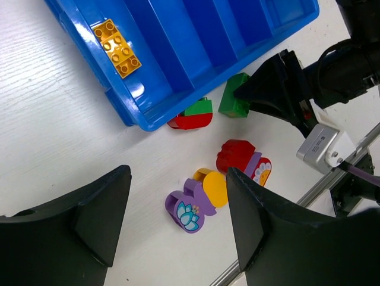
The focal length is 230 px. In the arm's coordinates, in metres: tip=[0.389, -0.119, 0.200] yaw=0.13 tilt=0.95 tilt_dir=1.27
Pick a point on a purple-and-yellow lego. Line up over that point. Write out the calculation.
Purple-and-yellow lego: at (199, 196)
Going straight down, the gripper lands at: (113, 151)
Offset right in the image ≈ 0.118 m
Offset up in the image ≈ -0.071 m
Image right, in the arm's axes = (cos(yaw), sin(yaw)) = (cos(0.13), sin(0.13)) = (0.992, 0.130)
Image up, in the arm's axes = (-sin(yaw), cos(yaw)) = (-0.130, 0.992)
Move = offset right · image right + offset up · image up = 0.118 · (0.992, 0.130) + (-0.071) · (-0.130, 0.992) = (0.126, -0.055) m
Goal = tip + move = (0.389, -0.119) + (0.126, -0.055) = (0.515, -0.174) m
Distance to move = √(0.126² + (-0.055)²) = 0.137 m
Lined up before moving (within 0.02 m)? 0.137 ≥ 0.02, so no
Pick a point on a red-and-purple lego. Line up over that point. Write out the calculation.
Red-and-purple lego: at (242, 161)
Going straight down, the gripper lands at: (113, 151)
Offset right in the image ≈ 0.201 m
Offset up in the image ≈ -0.022 m
Image right, in the arm's axes = (cos(yaw), sin(yaw)) = (cos(0.13), sin(0.13)) = (0.992, 0.130)
Image up, in the arm's axes = (-sin(yaw), cos(yaw)) = (-0.130, 0.992)
Move = offset right · image right + offset up · image up = 0.201 · (0.992, 0.130) + (-0.022) · (-0.130, 0.992) = (0.202, 0.004) m
Goal = tip + move = (0.389, -0.119) + (0.202, 0.004) = (0.591, -0.115) m
Distance to move = √(0.202² + 0.004²) = 0.202 m
Lined up before moving (within 0.02 m)? 0.202 ≥ 0.02, so no
